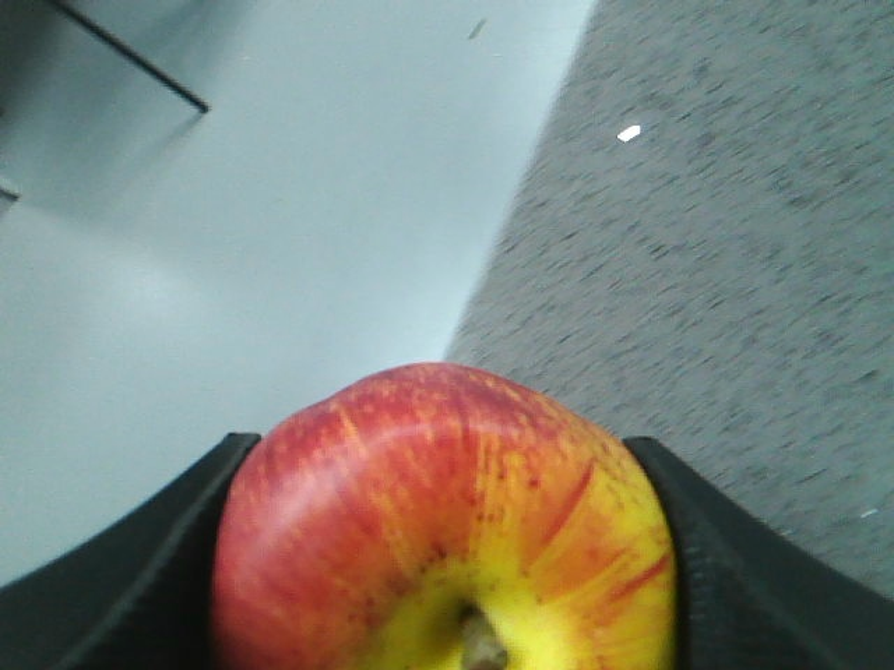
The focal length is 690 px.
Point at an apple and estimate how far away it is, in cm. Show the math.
Position in the image: (433, 519)
Opposite edges: (222, 516), (664, 516)
Apparent span = 664 − 222 = 442 px
Actual span ≈ 5.7 cm
Distance from the camera = focal length × actual span / apparent span = 690 × 5.7 / 442 = 8.9 cm
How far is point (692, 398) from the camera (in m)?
0.259
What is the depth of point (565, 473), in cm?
8.7
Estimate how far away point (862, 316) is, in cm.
25.4
